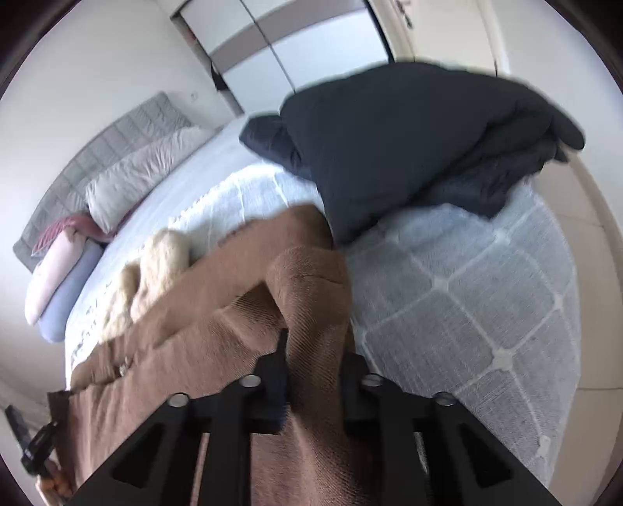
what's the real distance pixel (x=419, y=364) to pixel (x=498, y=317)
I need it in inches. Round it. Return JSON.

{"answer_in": 3}

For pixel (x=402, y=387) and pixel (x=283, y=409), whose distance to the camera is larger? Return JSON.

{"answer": "pixel (x=402, y=387)"}

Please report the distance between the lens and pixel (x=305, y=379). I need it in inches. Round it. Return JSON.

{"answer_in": 4}

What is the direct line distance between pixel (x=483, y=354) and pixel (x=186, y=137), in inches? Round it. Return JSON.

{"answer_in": 62}

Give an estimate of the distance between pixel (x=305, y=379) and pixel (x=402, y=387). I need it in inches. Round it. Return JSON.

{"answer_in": 3}

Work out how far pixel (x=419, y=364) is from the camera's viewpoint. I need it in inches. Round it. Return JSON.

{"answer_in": 5}

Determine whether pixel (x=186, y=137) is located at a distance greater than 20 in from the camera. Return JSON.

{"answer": true}

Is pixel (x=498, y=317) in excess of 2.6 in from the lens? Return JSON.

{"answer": true}

